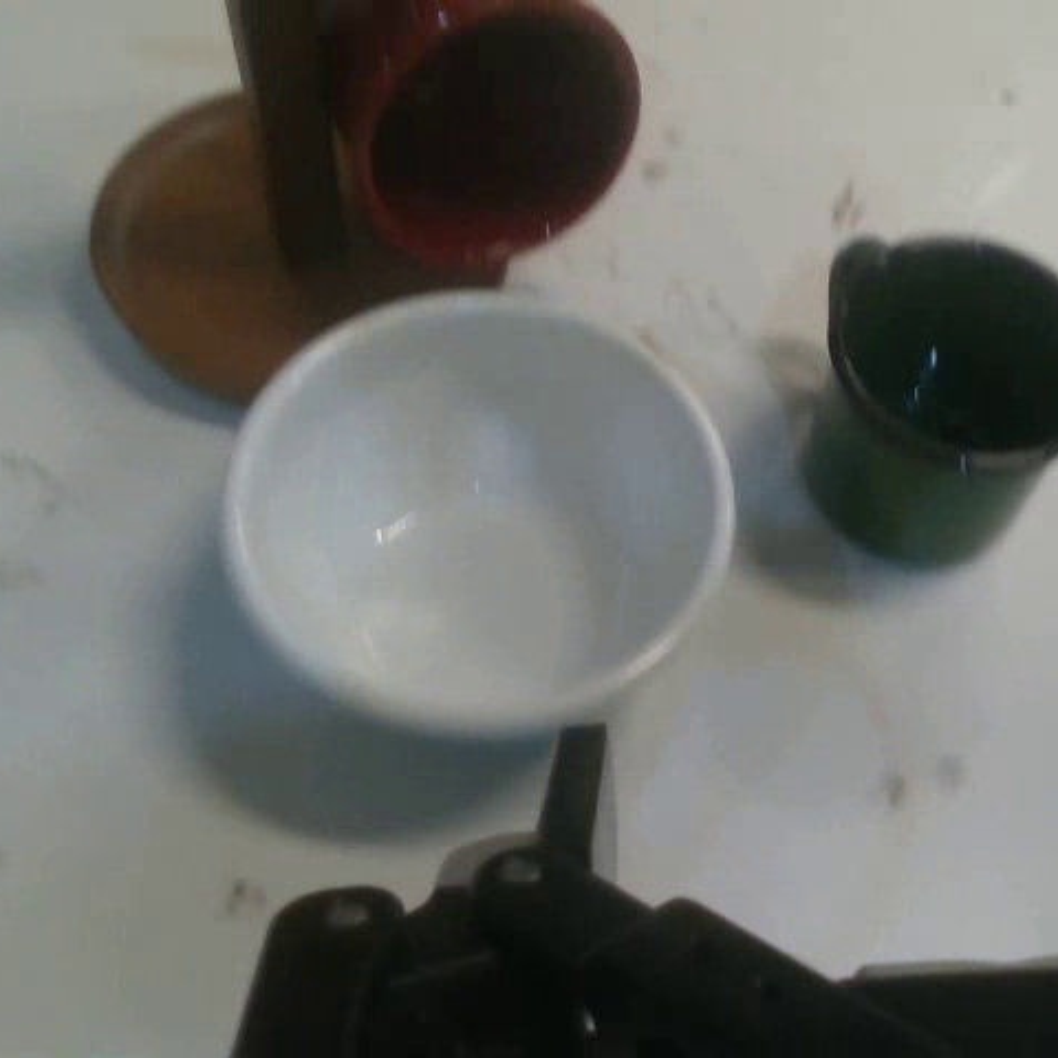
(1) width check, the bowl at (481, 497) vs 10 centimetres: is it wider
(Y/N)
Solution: Y
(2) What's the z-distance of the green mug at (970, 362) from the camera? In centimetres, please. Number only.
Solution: 46.1
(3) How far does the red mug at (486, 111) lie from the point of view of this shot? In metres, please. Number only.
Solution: 0.475
